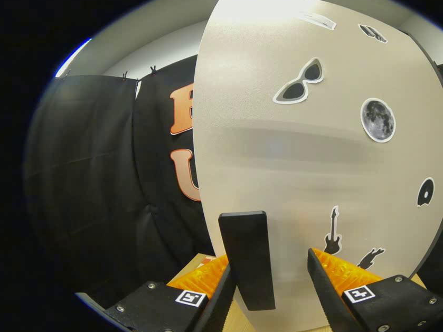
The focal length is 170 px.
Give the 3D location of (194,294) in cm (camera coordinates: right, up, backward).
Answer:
(-2.2, -7.7, -6.9)

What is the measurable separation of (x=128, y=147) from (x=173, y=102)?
0.405m

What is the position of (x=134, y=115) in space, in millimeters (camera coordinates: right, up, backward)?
(-604, 387, -1011)

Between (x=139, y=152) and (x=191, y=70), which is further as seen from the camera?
(x=139, y=152)

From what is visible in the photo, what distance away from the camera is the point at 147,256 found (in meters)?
0.851

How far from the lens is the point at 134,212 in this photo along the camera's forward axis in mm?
891

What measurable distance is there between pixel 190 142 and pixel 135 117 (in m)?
0.521

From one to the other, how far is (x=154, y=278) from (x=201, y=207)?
0.669 metres

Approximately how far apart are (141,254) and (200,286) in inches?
40.53

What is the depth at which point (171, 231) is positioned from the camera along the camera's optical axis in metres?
0.952

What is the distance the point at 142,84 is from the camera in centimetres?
102.2

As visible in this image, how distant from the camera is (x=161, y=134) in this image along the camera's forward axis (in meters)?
0.923

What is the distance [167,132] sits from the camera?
90.5cm

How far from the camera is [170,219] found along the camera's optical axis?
94.6cm

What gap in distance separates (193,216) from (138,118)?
2.527 feet

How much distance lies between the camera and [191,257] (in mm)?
942

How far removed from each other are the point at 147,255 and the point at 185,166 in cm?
66.2

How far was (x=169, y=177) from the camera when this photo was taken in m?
0.919

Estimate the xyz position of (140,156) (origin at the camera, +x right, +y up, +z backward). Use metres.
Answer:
(-0.507, 0.075, -0.981)
